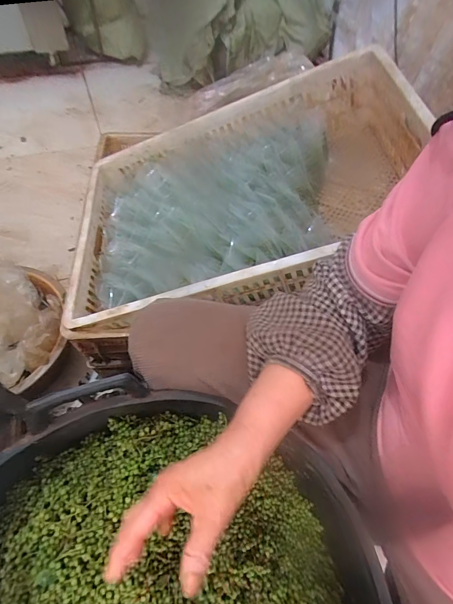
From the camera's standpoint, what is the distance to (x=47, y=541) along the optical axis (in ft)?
1.05

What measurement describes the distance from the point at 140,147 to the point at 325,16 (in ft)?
3.47

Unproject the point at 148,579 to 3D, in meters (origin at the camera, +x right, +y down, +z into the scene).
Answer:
(-0.076, 0.272, 0.318)

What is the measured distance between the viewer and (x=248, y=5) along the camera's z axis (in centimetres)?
126.9

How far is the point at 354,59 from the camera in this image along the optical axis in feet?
2.08

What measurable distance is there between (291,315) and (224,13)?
1.44m

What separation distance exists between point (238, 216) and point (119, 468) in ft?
1.41

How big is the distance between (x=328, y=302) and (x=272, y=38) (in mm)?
1497

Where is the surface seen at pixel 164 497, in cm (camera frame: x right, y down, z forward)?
(-4.9, 15.5, 25.7)

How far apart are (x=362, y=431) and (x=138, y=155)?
0.73 metres

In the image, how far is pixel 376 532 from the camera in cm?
33.7

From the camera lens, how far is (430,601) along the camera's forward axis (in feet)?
0.96

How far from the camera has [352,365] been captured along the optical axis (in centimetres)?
30.3

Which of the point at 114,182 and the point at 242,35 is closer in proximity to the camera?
the point at 114,182

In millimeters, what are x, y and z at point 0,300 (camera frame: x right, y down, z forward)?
(-455, -3, 654)

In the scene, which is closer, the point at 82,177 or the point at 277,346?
the point at 277,346

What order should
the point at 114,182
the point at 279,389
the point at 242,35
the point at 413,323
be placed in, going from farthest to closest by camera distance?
the point at 242,35 > the point at 114,182 > the point at 279,389 > the point at 413,323

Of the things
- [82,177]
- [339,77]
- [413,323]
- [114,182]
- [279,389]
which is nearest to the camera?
[413,323]

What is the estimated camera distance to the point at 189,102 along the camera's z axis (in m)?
1.29

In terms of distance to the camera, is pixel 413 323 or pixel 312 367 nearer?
pixel 413 323

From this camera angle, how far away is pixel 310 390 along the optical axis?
12.15 inches

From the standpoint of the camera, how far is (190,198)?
2.150ft

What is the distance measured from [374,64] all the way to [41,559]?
927 millimetres
